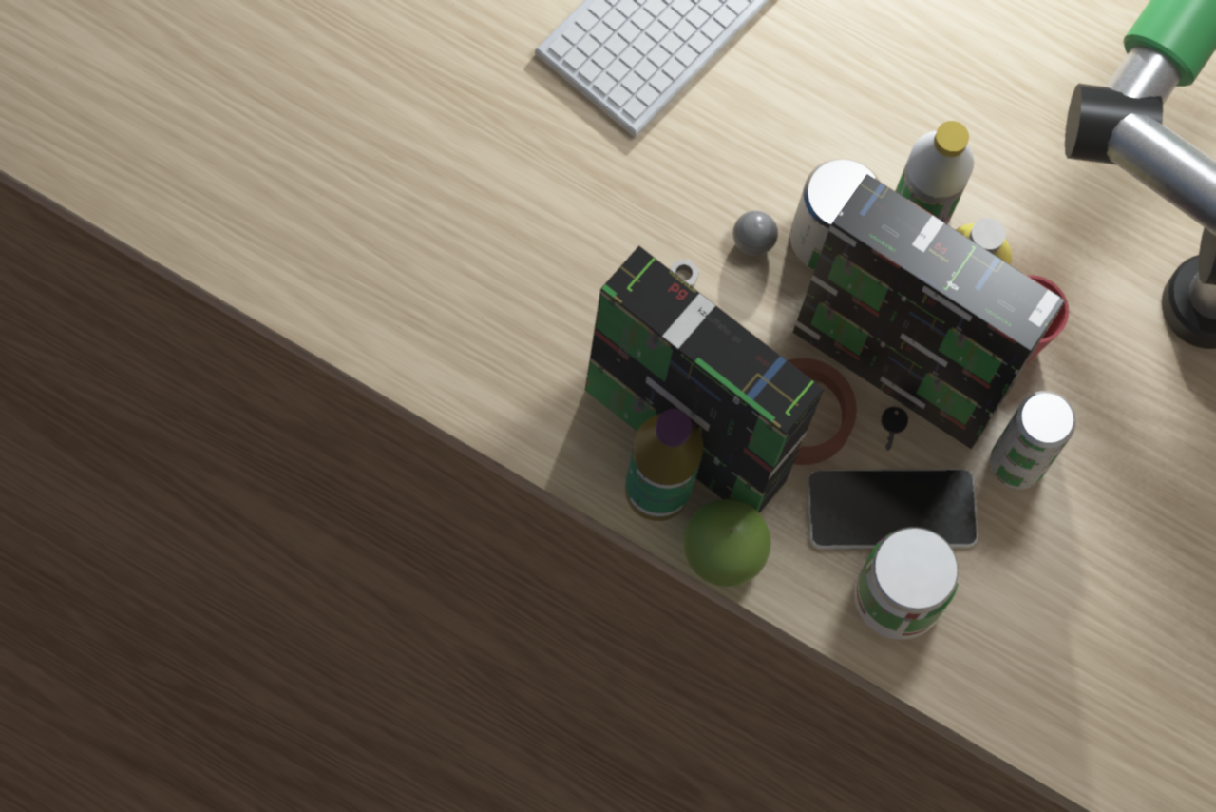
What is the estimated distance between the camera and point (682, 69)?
261.4 centimetres

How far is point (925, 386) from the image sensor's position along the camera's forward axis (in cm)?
246.7

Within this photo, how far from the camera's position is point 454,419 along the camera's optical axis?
98.67 inches

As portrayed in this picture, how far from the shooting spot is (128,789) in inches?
126.20

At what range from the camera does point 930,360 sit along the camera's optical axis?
7.914 ft

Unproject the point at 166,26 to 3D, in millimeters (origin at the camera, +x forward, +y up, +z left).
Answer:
(2616, 365, 425)

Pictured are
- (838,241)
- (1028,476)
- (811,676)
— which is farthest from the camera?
(811,676)

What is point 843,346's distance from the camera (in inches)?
98.66

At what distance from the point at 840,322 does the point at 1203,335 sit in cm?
35.5

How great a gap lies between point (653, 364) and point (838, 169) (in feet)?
0.96

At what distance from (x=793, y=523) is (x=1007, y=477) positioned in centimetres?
20.0

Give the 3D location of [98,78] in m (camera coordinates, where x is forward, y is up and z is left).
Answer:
(2.594, 0.312, 0.486)

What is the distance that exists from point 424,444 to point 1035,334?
4.067 feet

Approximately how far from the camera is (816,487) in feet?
8.19

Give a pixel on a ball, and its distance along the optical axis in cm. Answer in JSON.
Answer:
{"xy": [755, 233], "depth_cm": 253.8}

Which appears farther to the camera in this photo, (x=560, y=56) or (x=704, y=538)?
(x=560, y=56)

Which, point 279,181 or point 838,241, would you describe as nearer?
point 838,241

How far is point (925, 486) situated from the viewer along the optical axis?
250.4 centimetres

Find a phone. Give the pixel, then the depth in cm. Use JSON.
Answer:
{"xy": [889, 506], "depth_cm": 249.5}
